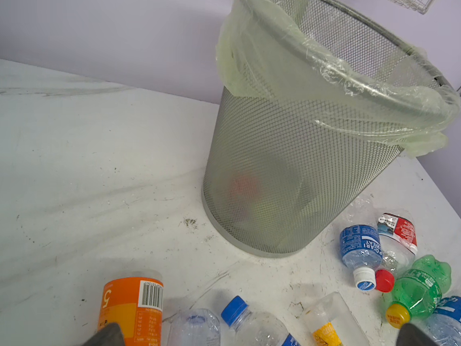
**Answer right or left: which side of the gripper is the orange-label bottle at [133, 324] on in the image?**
Left.

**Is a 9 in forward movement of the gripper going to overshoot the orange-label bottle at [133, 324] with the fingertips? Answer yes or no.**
Yes.

